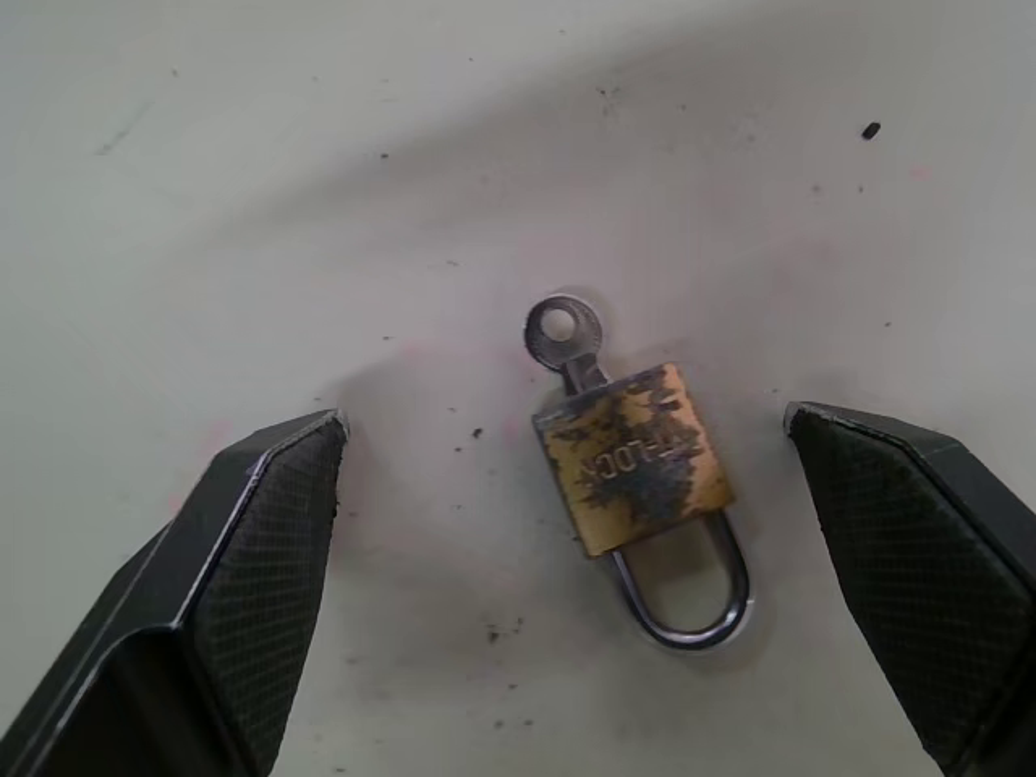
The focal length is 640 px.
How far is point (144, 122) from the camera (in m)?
0.119
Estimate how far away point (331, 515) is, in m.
0.099
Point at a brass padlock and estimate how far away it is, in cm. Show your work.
Position in the image: (635, 465)
Edge pixels: (562, 295), (712, 647)
Apparent size = √((712 − 562)² + (647 − 295)²) = 383 px
Physical size ≈ 6.0 cm
Depth = focal length × physical size ÷ apparent size = 640 × 6.0 ÷ 383 = 10.0 cm
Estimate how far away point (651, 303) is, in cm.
10.7
